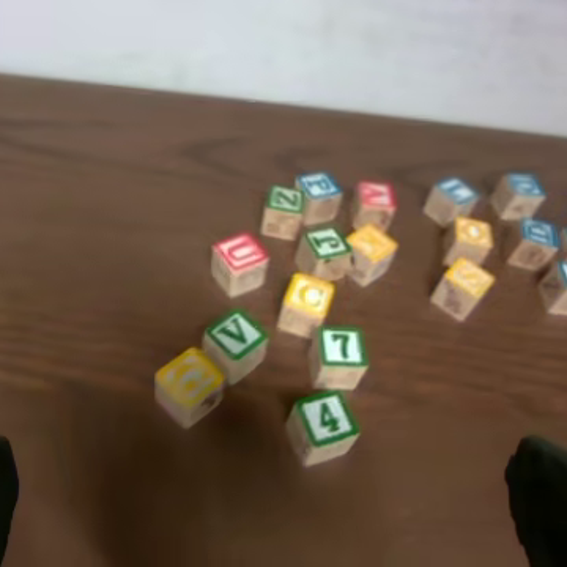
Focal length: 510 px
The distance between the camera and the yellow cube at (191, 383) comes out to 11.8 inches.
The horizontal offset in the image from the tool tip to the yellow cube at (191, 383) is 1.5 inches to the left.
